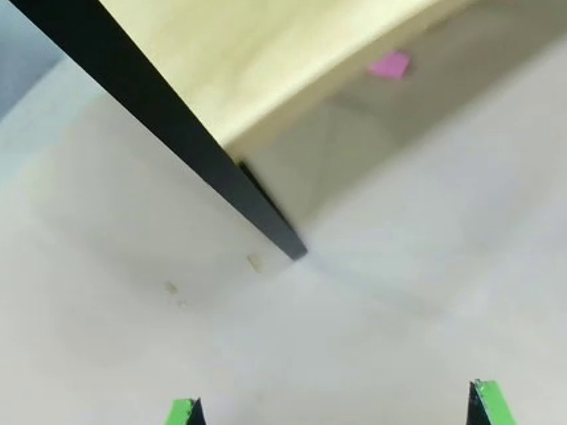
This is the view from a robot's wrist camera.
Query: I'd like to know which is nearer the camera: the surface at (200, 166) or the surface at (513, 107).
Result: The surface at (200, 166)
Query: Straight-line distance, the surface at (284, 392) to the surface at (402, 320) (cm)?
Result: ~8.4 centimeters
Query: 20 centimeters — is the surface at (73, 324) closer than that to the camera?
Result: No
Query: Depth of the surface at (284, 392) from the viewer (cm)?
Result: ~27.6 centimeters
Query: Camera-to-surface at (238, 318) range (cm)?
Result: ~29.3 centimeters
Query: How far away does the surface at (189, 360) sit from the point where this was shot (cm)?
Result: ~29.3 centimeters
